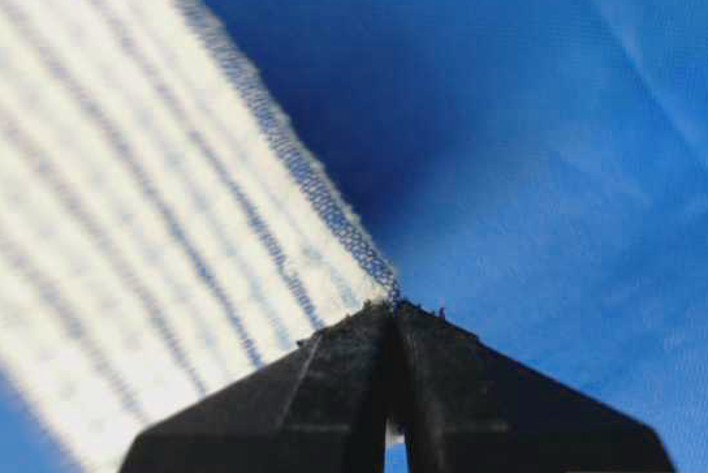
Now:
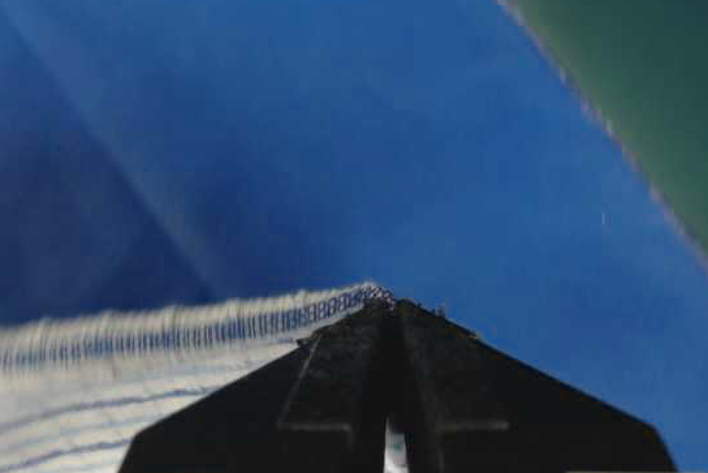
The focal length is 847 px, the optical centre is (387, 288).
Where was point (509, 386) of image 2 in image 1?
on the gripper
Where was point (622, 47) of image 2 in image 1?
out of view
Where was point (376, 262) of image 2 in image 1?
out of view
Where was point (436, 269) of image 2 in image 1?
out of view
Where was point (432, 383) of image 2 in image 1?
on the gripper
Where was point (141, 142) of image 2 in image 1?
out of view
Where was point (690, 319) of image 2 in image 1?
out of view
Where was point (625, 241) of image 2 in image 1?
out of view
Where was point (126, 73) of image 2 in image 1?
out of view
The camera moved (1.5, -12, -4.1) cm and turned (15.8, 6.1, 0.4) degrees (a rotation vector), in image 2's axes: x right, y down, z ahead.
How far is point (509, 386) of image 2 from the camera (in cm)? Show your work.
In image 1: it moves with the camera, so can't triangulate
Depth by eye: about 10.4 cm
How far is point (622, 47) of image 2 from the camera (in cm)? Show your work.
In image 1: out of view, so can't triangulate
Depth by eye: about 35.9 cm
